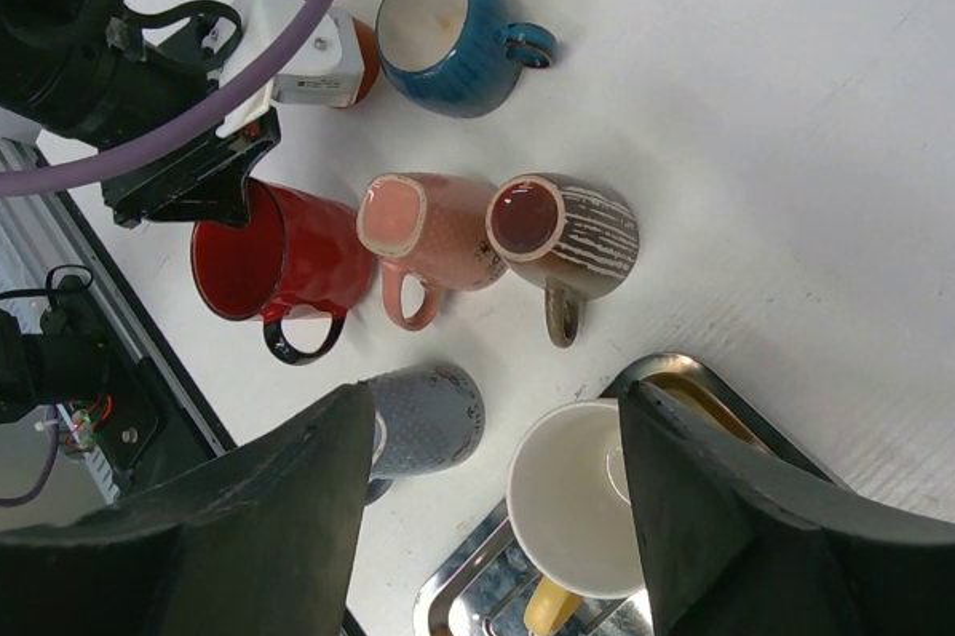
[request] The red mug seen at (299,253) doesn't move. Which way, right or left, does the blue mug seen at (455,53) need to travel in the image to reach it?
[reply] left
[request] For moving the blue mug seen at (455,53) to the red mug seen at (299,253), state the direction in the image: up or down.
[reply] down
